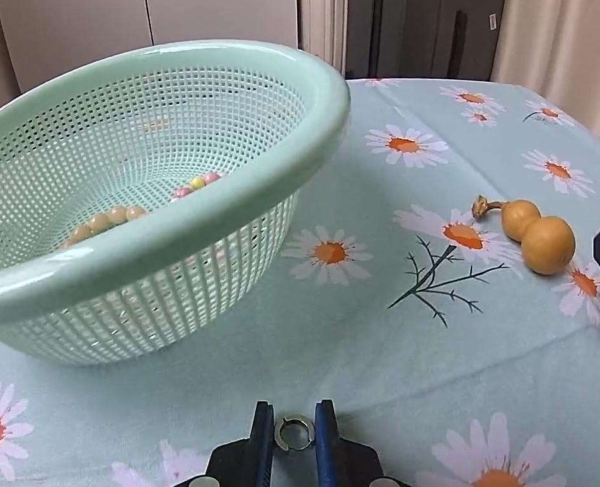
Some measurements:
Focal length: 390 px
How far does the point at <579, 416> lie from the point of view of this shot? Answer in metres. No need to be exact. Approx. 0.12 m.
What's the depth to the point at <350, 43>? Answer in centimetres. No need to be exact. Approx. 110 cm.
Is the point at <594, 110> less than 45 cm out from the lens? No.
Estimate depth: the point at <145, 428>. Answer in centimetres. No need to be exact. Approx. 12 cm.
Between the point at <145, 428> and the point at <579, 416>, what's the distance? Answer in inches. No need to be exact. Approx. 7 in.
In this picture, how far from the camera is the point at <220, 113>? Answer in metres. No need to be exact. Approx. 0.21 m.
